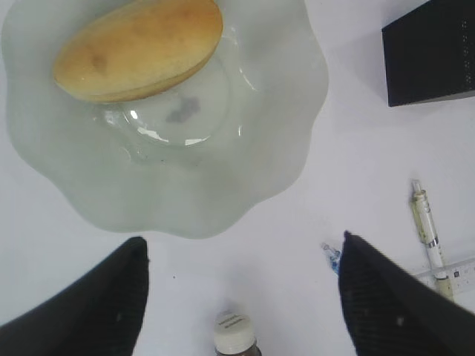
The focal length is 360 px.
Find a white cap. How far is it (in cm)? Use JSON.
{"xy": [234, 337], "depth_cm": 27.7}
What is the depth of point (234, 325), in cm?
28.7
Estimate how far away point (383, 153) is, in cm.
33.5
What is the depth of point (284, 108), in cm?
28.8
